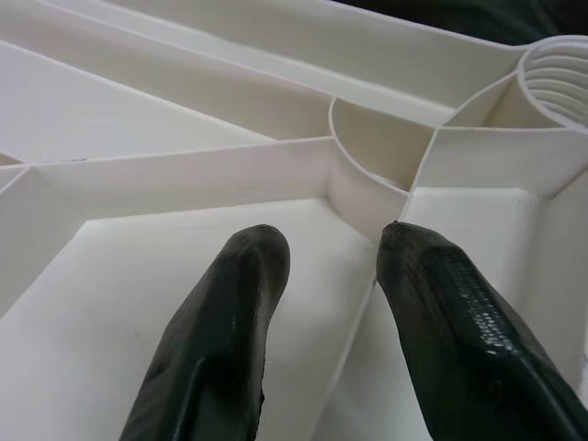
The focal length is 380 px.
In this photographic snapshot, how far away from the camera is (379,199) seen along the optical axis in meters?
0.136

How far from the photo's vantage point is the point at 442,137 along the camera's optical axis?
5.64 inches

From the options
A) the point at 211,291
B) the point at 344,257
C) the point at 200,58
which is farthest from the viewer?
the point at 200,58

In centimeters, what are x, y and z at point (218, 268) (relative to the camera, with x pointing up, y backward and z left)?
(-0.9, -7.2, 1.6)

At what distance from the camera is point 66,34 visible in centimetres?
20.0

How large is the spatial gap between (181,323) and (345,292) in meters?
0.066

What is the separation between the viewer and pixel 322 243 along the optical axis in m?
0.131

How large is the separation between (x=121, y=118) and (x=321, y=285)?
127mm

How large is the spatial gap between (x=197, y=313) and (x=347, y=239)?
77 millimetres

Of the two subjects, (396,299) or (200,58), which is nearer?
(396,299)

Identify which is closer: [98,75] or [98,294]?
[98,294]

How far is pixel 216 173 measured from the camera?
0.499 feet

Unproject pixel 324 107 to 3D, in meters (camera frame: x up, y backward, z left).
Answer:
(0.049, -0.162, -0.011)

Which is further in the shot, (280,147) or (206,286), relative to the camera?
(280,147)

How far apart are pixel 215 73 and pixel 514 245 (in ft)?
0.456

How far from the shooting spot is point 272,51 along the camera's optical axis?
0.202m

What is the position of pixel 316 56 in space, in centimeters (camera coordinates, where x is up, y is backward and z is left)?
(8.5, -19.3, -0.8)

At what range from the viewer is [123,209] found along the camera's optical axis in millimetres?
153

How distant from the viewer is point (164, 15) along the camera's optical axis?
214mm

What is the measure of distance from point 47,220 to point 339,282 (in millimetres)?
110

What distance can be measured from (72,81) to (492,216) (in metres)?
0.220

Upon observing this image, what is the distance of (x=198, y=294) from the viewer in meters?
0.067

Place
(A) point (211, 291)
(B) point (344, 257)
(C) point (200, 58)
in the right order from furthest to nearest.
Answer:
1. (C) point (200, 58)
2. (B) point (344, 257)
3. (A) point (211, 291)
